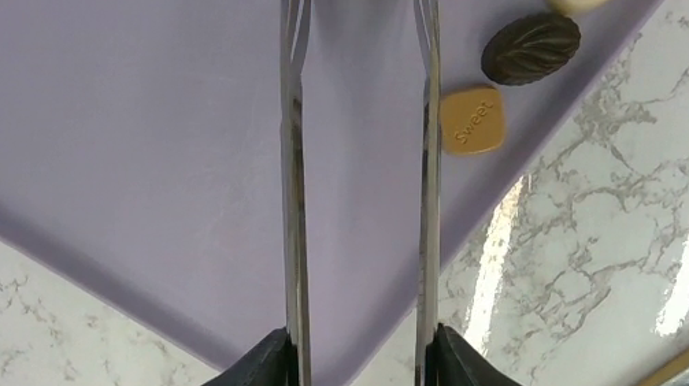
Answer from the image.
Q1. Were the photo reflected across its vertical midline, where would the lilac plastic board at (102, 86) end up, left or right?
A1. right

Q2. Which side edge, right or left, would the lilac plastic board at (102, 86) leave the frame through if it took the shortest horizontal path out?
A2. left

